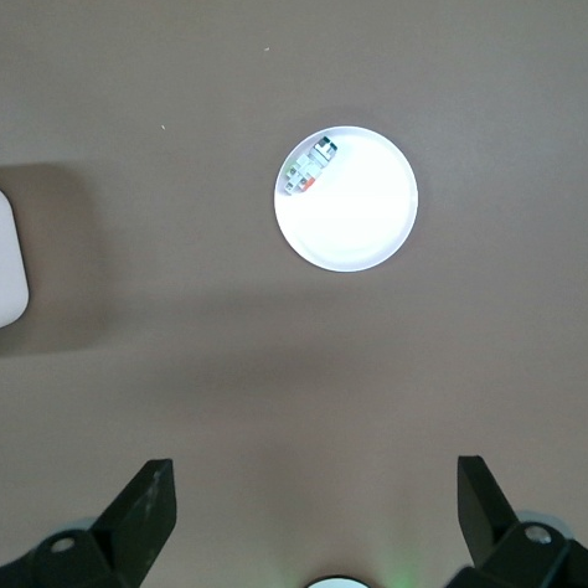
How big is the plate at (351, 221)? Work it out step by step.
True size: about 18.4 cm
Opposite edges: (346, 127), (346, 271)
Apparent size = 271 - 127 = 144 px
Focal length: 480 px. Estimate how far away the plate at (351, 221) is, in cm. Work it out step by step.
Depth = focal length * true size / apparent size = 480 * 18.4 / 144 = 61.3 cm
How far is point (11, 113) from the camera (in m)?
0.624
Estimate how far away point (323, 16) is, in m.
0.598
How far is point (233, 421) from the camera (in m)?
0.687
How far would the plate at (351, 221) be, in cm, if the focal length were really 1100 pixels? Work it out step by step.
Depth = focal length * true size / apparent size = 1100 * 18.4 / 144 = 140.6 cm
